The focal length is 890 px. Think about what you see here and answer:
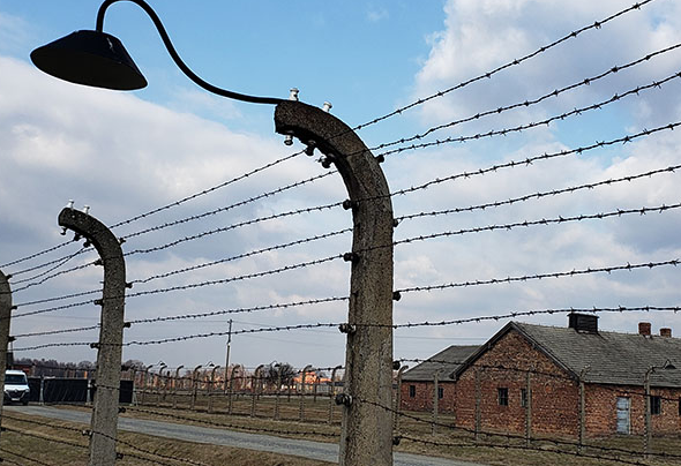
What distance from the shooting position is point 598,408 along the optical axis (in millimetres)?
37342

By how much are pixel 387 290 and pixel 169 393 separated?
5782 centimetres

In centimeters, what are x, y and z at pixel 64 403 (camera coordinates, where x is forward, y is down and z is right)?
(5545, 1059, -1722)

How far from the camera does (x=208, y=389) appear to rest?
6565cm

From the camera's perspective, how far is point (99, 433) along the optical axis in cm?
636

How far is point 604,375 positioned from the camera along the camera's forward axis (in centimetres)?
3815

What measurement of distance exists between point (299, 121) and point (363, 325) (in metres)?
1.05

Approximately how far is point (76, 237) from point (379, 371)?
3494 millimetres

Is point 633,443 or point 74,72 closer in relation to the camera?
point 74,72

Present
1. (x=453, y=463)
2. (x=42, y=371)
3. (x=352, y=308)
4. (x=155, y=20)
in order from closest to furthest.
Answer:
(x=352, y=308)
(x=155, y=20)
(x=453, y=463)
(x=42, y=371)

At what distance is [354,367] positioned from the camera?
13.8 feet

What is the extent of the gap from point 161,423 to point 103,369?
30.9 meters

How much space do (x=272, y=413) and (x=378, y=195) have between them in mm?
41109

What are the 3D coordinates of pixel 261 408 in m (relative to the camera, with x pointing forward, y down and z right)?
(47.75, 9.29, -4.22)

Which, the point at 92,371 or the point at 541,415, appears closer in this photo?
the point at 92,371

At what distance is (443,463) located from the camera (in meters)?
22.5

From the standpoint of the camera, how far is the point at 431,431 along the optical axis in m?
35.4

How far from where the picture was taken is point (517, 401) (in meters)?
39.7

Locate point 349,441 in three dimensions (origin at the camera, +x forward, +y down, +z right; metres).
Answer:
(4.20, 0.96, 0.04)

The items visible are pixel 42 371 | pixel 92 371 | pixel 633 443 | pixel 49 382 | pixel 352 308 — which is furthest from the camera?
pixel 42 371

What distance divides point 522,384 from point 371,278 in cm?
3608

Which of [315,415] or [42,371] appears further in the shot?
[42,371]

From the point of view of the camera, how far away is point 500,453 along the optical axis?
1017 inches
